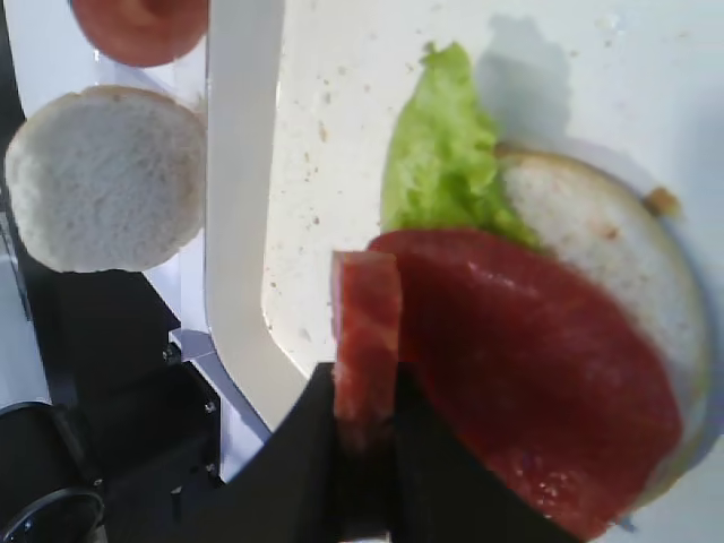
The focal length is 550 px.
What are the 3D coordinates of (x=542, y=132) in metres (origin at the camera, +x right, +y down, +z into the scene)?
(0.041, -0.028, 0.128)

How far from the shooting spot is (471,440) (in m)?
0.128

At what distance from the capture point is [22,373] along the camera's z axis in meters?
0.901

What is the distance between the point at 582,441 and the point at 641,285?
3.4 cm

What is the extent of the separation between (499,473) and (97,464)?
13.75 inches

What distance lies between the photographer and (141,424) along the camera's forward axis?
418 millimetres

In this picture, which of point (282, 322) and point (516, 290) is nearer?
point (516, 290)

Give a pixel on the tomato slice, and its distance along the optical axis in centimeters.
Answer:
[532,373], 11.5 centimeters

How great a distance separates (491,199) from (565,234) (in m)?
0.017

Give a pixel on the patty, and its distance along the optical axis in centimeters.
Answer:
(367, 316), 8.9 centimeters

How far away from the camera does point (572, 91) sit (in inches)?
4.74

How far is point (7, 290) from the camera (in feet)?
2.788

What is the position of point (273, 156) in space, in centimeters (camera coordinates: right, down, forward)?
(-3.7, -3.9, 22.3)

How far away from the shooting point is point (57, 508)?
14.23 inches

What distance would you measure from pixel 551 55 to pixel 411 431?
0.086 metres

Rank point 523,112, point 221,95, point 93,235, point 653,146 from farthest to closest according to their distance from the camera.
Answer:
point 93,235 → point 221,95 → point 523,112 → point 653,146

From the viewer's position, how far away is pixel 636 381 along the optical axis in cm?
10.4

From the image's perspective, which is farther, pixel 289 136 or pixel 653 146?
pixel 289 136

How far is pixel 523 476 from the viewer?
0.401 ft
